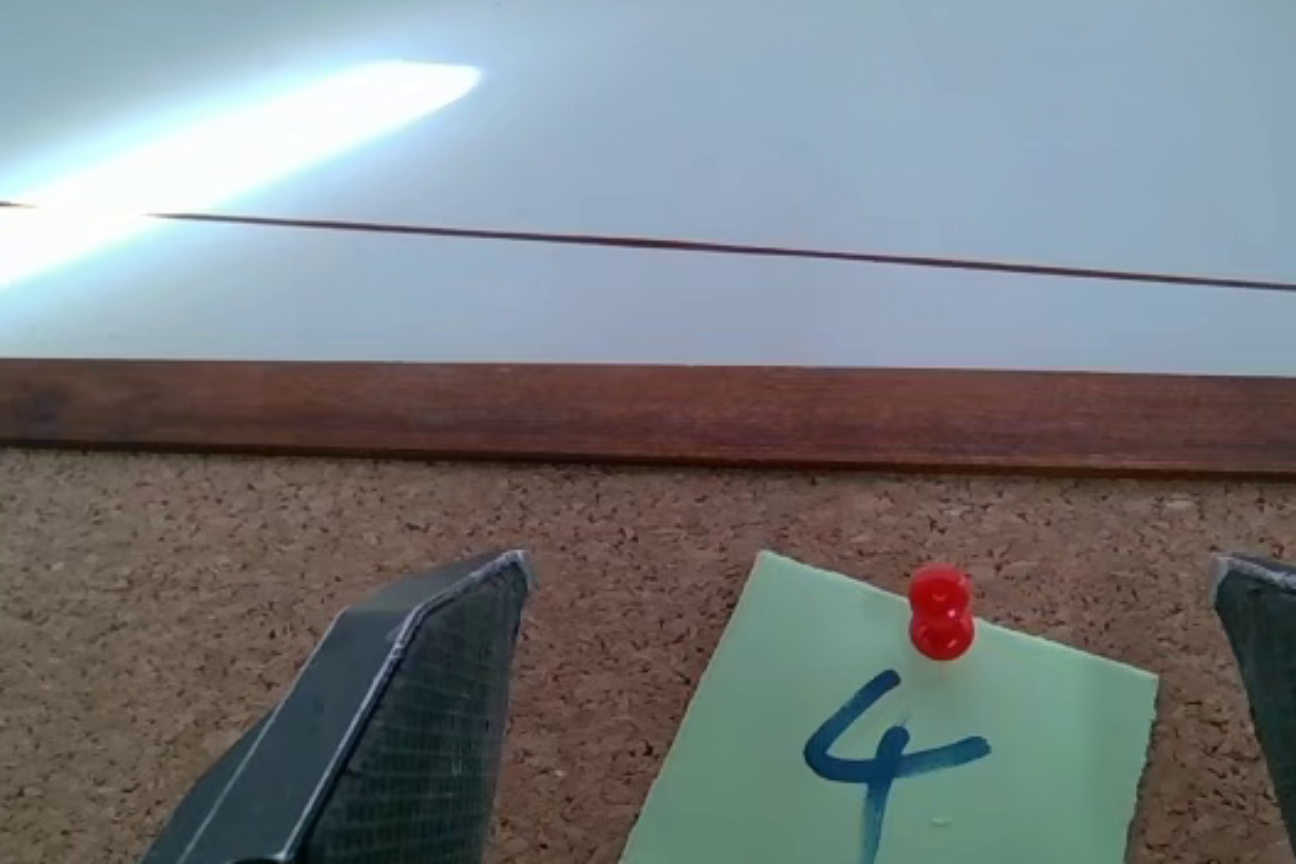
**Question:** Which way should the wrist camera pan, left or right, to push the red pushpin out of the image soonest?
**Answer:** left

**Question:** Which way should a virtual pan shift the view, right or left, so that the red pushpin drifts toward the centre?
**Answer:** right

